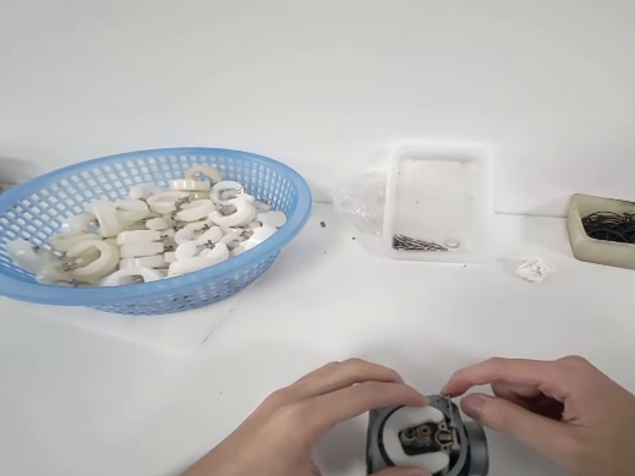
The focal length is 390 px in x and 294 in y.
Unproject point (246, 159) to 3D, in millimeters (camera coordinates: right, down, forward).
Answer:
(-81, -125, 470)

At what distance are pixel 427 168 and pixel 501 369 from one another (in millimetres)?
307

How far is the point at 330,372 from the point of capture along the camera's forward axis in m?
0.252

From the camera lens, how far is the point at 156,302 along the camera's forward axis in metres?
0.348

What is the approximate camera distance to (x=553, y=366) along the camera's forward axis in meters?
0.214

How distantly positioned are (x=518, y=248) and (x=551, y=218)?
9.9cm

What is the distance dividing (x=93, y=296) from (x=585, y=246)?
0.473m

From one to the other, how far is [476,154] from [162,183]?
380mm

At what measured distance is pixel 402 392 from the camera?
0.244m

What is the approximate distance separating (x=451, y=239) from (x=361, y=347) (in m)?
0.206

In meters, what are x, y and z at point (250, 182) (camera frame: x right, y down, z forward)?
(-0.078, -0.091, 0.481)

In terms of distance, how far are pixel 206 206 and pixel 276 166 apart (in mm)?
95

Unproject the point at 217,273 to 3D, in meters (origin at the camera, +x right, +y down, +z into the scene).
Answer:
(-0.075, 0.034, 0.326)

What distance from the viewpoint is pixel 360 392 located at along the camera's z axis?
0.231 m

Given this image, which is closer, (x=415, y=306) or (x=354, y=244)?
(x=415, y=306)

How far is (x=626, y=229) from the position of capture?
421 millimetres

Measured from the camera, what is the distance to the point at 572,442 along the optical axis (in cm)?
19.1

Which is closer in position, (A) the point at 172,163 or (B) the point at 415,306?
(B) the point at 415,306

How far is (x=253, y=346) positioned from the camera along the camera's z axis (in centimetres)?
36.2

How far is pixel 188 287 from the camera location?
1.076ft
